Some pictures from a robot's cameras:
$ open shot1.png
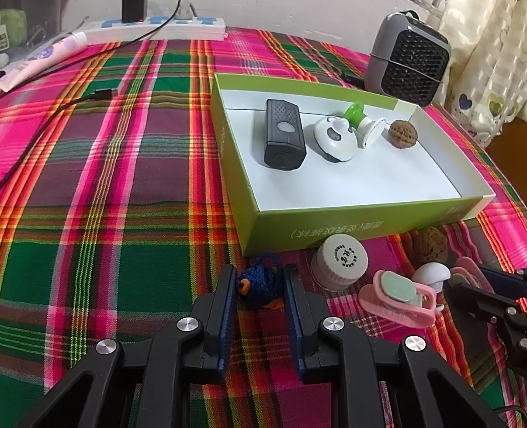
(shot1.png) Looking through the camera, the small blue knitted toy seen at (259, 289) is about 115 millimeters away.
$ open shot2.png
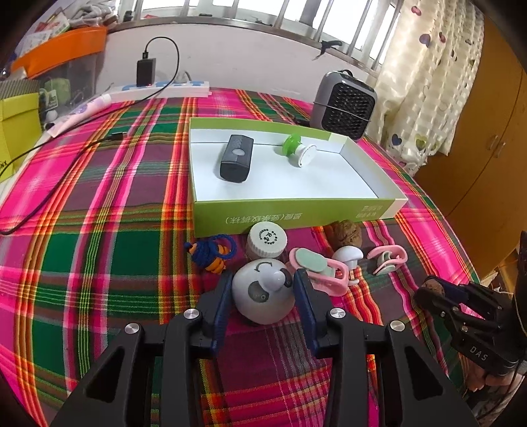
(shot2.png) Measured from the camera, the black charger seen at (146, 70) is 285 millimeters away.
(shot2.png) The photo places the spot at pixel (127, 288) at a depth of 105 millimeters.
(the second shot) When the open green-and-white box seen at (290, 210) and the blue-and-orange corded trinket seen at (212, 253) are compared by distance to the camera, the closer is the blue-and-orange corded trinket.
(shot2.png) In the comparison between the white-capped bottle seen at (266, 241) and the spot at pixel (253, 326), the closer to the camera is the spot at pixel (253, 326).
